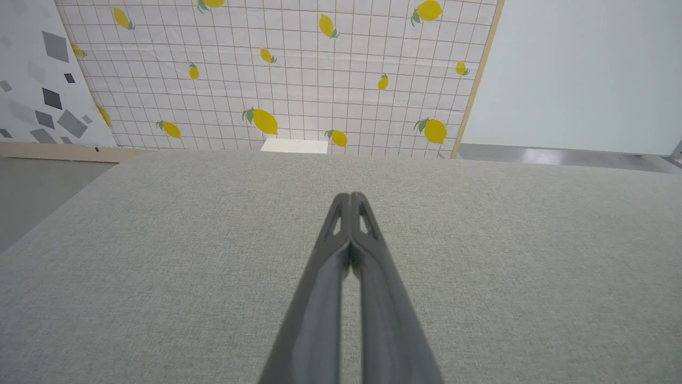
Which sits further from the lens, the surface at <65, 146> or the surface at <618, 208>? The surface at <65, 146>.
Could you check which is nearer to the camera, the surface at <204, 126> or the surface at <248, 229>? The surface at <248, 229>.
What's the range from the camera to the surface at <578, 39> in centimeters? 87.3 cm.
Guess how far the surface at <233, 213> is from the lens. Give it in centimeters. 28.0 cm.
What's the range from the camera to the surface at <554, 142> in centimeters? 110.3 cm.
Estimate, in the real 3D scene, the distance from the surface at <248, 229> to the surface at <554, 142>. Give it in centimeters. 135.0 cm.
